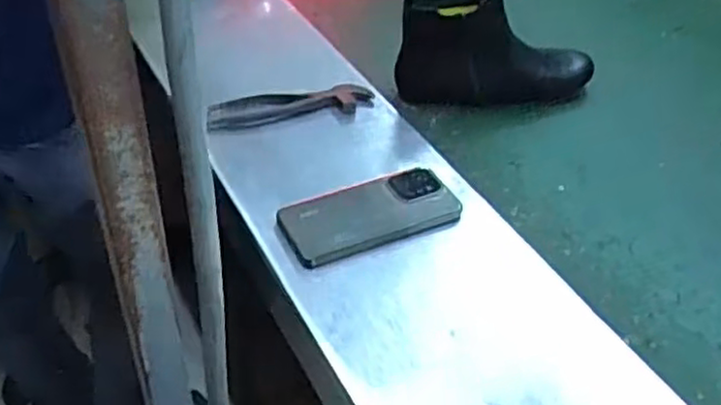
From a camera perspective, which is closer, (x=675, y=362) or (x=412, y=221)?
(x=675, y=362)

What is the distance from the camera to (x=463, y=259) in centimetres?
67.0

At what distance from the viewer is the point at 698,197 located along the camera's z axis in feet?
2.630

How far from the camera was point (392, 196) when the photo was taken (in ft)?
2.360

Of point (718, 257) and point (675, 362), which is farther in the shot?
point (718, 257)

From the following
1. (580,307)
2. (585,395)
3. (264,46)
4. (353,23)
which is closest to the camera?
(585,395)

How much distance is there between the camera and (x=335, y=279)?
2.150 ft

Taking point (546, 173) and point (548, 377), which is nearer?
point (548, 377)

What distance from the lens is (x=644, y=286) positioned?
27.55 inches

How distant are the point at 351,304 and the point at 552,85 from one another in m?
0.463

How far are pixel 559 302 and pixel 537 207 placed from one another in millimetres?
163

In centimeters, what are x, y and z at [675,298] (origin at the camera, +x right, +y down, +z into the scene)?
(30.3, 9.3, 68.9)

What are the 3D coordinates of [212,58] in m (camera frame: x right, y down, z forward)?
(-0.181, -0.176, 0.877)

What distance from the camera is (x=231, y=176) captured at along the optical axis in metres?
0.753

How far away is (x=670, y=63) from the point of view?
1042 millimetres

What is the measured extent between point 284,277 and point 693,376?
0.366 m

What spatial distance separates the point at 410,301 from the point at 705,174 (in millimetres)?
427

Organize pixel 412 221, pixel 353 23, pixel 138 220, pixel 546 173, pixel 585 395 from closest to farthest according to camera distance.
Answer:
1. pixel 138 220
2. pixel 585 395
3. pixel 412 221
4. pixel 546 173
5. pixel 353 23

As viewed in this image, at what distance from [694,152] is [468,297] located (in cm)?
41.1

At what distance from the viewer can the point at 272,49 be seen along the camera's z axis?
91.6cm

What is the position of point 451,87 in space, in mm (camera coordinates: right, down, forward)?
(112, -143, 891)

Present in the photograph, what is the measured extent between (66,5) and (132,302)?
197mm

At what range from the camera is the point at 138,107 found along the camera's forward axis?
1.179 feet
